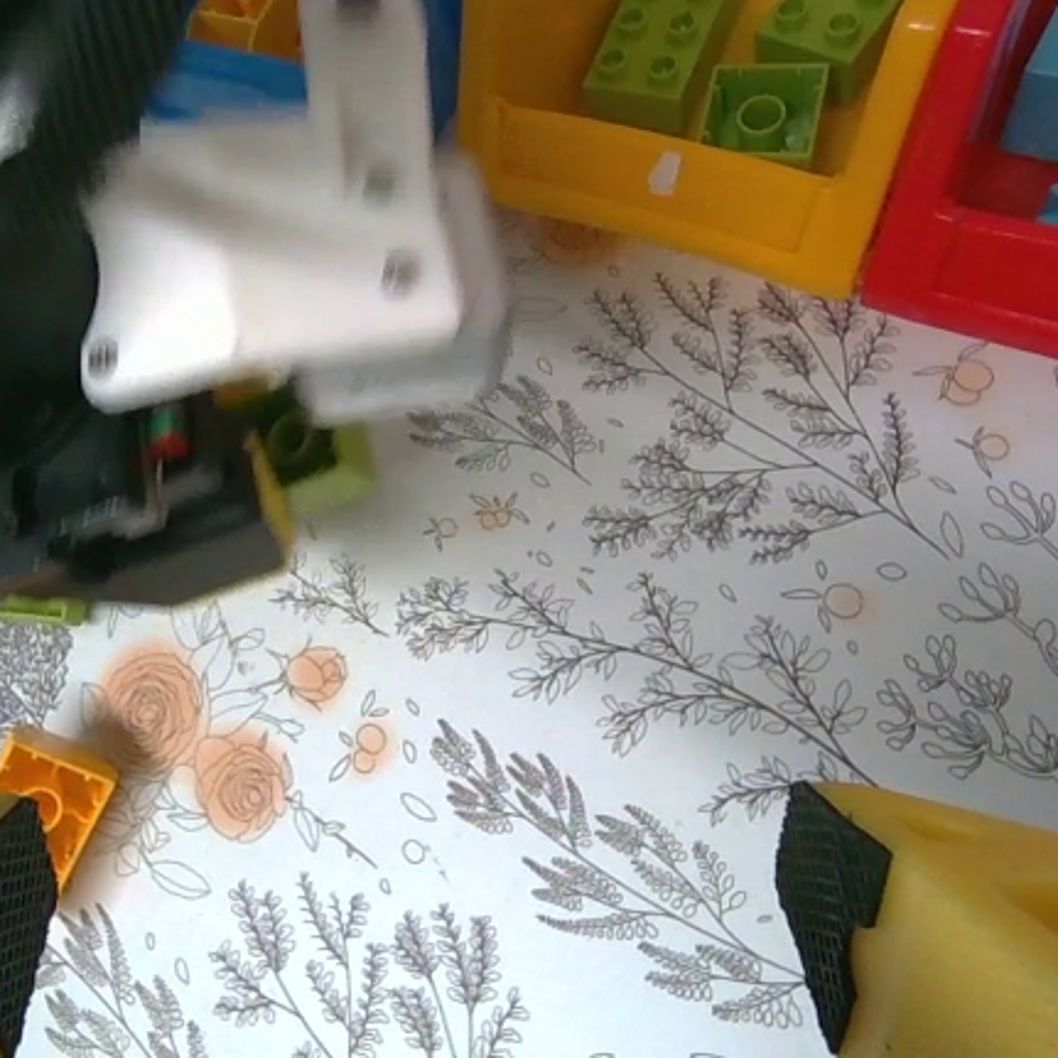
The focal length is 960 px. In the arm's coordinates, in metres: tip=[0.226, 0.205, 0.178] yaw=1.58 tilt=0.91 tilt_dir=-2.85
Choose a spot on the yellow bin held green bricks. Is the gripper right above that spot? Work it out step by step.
Yellow bin held green bricks: at (668, 20)
Where the gripper would land: (637, 867)
Error right in the image ≈ 0.041 m
Error up in the image ≈ 0.237 m
Image right, in the arm's axes = (cos(yaw), sin(yaw)) = (cos(1.58), sin(1.58)) = (-0.009, 1.000)
Image up, in the arm's axes = (-sin(yaw), cos(yaw)) = (-1.000, -0.009)
Move = error right · image right + error up · image up = 0.041 · (-0.009, 1.000) + 0.237 · (-1.000, -0.009) = (-0.237, 0.039) m
New position = tip + move = (0.226, 0.205) + (-0.237, 0.039) = (-0.011, 0.244) m
Length of the move = √((-0.237)² + 0.039²) = 0.240 m
Lined up (within 0.02 m)? 0.240 ≥ 0.02, so no
